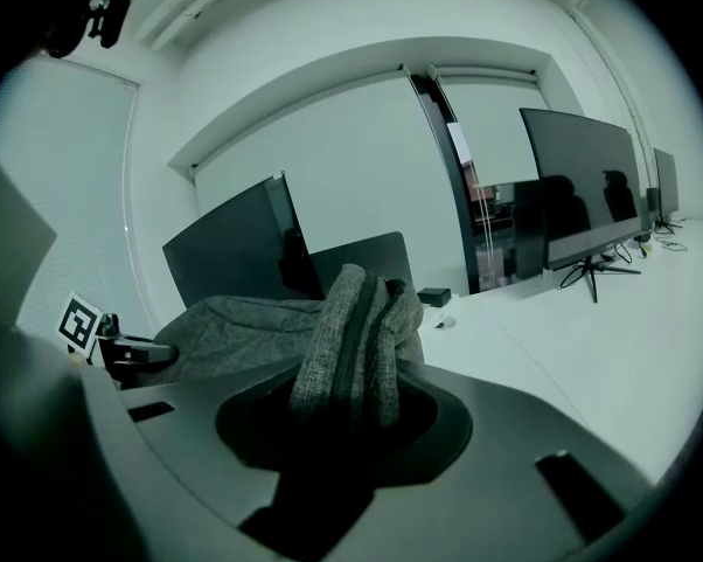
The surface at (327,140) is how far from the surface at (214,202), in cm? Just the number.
68.5

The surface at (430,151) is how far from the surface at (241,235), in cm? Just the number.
72.3

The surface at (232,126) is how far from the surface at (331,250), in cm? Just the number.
85.2

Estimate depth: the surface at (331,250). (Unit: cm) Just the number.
52.3

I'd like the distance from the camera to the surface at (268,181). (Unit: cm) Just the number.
34.8

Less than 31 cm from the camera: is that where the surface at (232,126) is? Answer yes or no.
no

